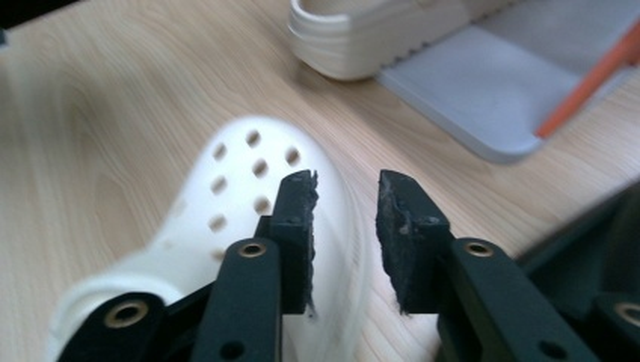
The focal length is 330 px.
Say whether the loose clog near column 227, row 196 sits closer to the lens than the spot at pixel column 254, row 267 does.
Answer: no
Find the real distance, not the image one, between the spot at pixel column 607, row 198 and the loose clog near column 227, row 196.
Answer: ~22.6 cm
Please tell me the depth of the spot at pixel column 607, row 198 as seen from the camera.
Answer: 20.1 cm from the camera.
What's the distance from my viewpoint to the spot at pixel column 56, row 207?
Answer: I'd estimate 24.7 cm.
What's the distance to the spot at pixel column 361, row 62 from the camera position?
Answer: 25.2 cm, roughly.
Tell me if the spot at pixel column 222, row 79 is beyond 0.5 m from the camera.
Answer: no
